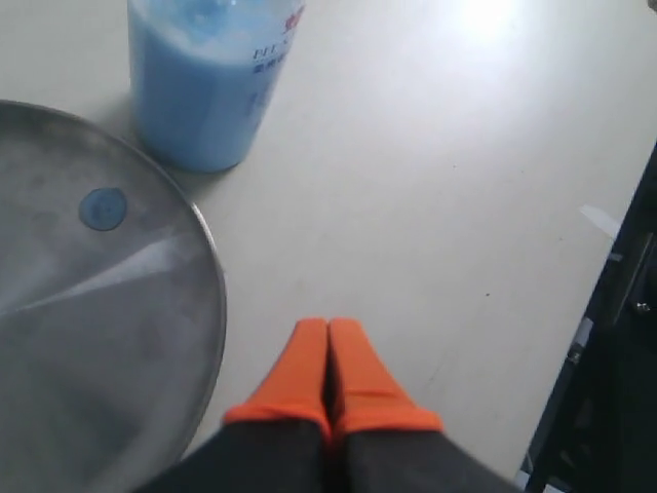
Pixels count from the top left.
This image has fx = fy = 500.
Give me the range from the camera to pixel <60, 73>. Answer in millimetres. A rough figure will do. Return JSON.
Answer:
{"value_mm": 346}
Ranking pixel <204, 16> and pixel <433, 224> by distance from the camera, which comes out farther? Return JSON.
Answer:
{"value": "pixel <433, 224>"}
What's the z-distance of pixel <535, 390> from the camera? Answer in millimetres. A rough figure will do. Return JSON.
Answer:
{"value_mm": 376}
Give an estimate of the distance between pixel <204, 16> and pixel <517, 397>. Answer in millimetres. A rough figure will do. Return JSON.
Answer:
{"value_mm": 324}
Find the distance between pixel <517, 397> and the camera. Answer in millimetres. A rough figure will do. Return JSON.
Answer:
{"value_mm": 369}
